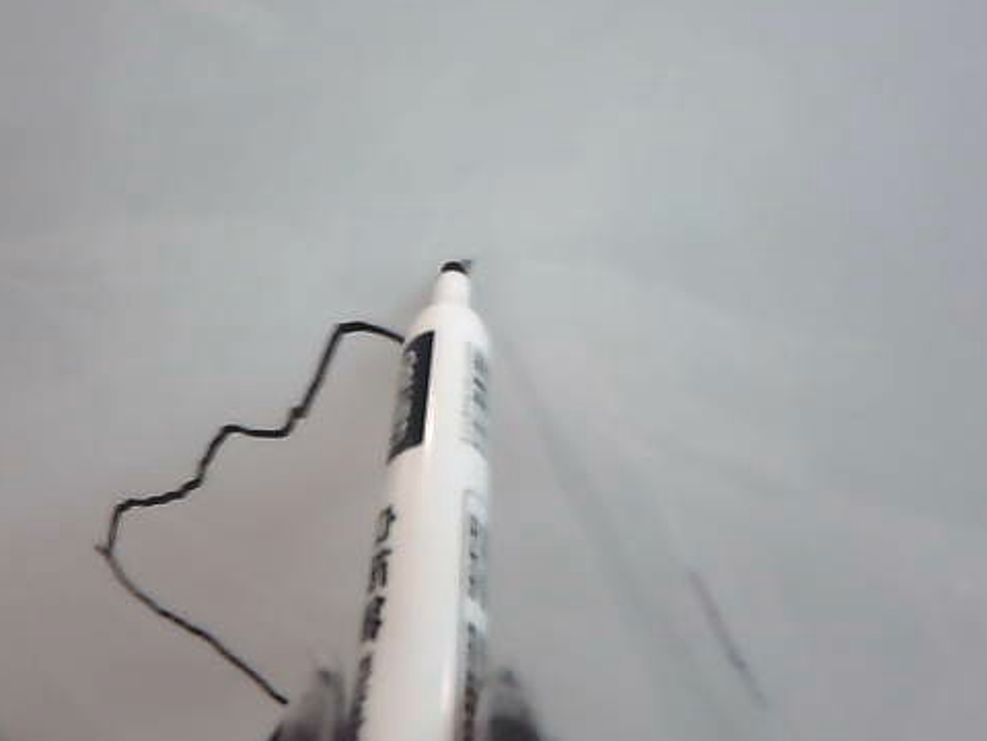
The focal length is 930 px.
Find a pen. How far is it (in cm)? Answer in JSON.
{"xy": [426, 530], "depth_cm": 11.3}
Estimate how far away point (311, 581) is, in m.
0.229
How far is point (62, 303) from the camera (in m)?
0.259
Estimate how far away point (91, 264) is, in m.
0.249
